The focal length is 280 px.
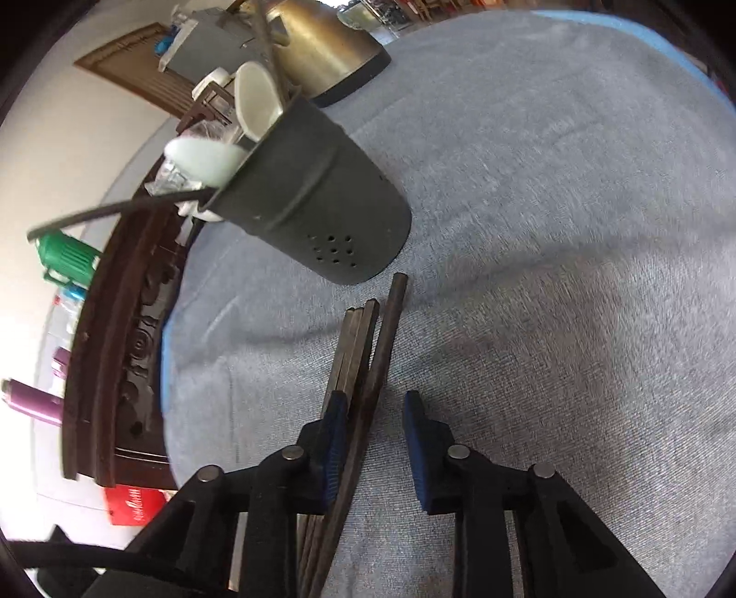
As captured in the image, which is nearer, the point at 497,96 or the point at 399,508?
the point at 399,508

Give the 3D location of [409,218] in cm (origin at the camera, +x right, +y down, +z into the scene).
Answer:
(2.2, -6.3, 15.8)

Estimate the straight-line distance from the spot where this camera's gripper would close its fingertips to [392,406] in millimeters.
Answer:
9

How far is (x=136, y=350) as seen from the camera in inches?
15.34

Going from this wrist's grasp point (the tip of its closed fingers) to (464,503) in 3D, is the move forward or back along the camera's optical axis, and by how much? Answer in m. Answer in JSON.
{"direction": "back", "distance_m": 0.071}

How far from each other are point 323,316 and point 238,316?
0.125 metres

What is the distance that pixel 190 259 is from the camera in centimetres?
48.0

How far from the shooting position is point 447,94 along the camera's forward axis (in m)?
0.182

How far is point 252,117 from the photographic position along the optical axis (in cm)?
9.7

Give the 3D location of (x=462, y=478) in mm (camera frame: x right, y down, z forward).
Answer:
(25, 43, 68)

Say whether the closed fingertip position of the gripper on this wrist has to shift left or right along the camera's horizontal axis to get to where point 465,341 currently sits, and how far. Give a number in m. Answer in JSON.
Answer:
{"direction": "right", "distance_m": 0.040}

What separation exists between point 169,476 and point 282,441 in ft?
1.415

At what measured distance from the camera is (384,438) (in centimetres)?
12.8

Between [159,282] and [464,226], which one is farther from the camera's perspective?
[159,282]

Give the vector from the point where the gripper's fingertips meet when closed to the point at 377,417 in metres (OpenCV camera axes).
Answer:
(0.001, 0.009, 0.004)

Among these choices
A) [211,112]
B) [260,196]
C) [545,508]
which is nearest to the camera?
[545,508]

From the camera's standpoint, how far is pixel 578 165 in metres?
0.103

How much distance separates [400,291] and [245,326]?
0.162m

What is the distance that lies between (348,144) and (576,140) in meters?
0.131

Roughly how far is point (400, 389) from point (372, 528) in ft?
0.241

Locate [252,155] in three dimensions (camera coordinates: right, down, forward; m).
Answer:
(-0.045, -0.064, 0.086)

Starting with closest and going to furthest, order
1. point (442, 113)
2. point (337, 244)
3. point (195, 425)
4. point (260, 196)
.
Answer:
point (260, 196)
point (337, 244)
point (442, 113)
point (195, 425)

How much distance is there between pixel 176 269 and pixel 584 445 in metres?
0.668

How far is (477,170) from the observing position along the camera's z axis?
0.142 meters

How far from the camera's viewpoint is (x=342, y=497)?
12.5 centimetres

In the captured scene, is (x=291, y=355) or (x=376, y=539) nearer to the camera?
(x=376, y=539)

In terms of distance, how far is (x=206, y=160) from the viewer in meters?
0.085
